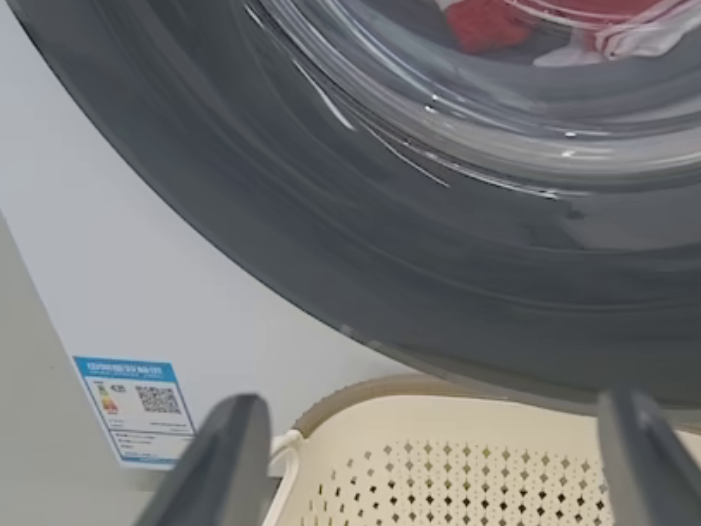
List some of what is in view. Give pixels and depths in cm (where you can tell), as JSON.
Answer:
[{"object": "washing machine", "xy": [24, 184]}, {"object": "clothes", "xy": [600, 2], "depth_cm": 36.2}, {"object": "blue label", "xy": [136, 406]}]

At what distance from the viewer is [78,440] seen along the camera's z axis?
569mm

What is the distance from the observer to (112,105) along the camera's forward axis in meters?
0.350

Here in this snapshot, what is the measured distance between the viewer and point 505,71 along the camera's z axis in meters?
0.368

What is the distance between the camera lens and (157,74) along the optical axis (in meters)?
0.344

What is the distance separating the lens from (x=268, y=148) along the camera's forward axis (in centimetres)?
35.5

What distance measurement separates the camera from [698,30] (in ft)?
1.114
